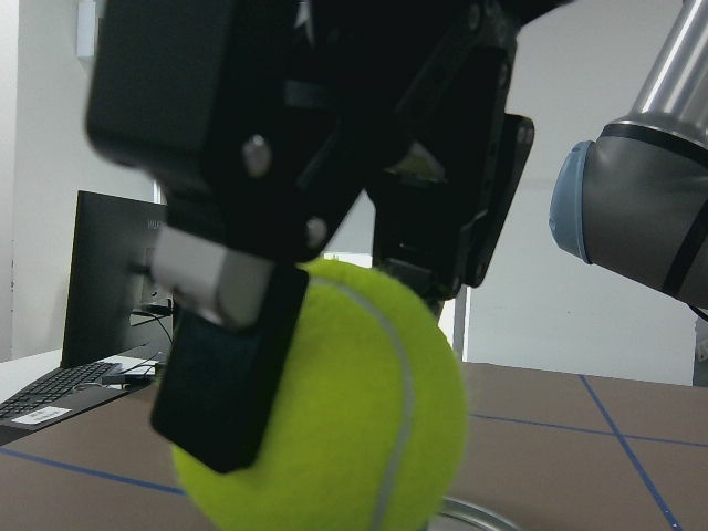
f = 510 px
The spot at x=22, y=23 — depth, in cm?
201.6
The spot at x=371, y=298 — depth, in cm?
10.9
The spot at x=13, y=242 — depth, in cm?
204.8
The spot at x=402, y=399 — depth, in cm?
10.1
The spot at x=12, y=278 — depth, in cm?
205.4
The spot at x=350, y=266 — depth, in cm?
11.7
